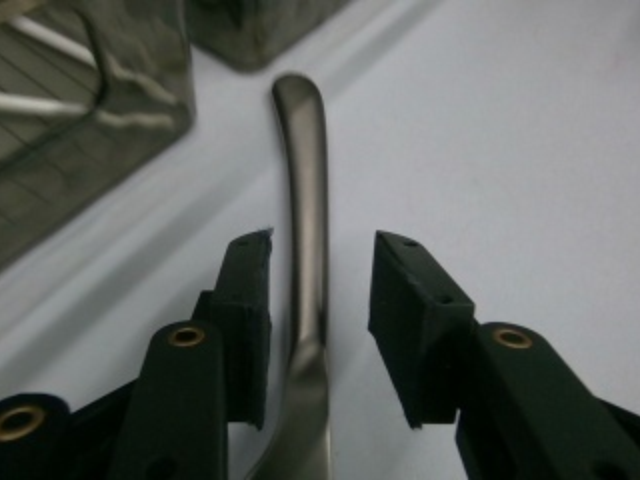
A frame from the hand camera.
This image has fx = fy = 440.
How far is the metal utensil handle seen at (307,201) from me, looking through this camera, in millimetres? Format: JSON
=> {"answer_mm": 141}
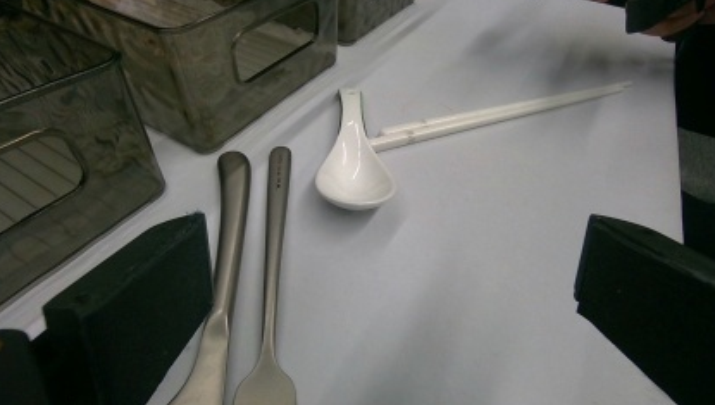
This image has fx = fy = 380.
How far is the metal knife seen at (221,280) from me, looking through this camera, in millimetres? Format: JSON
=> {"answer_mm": 171}
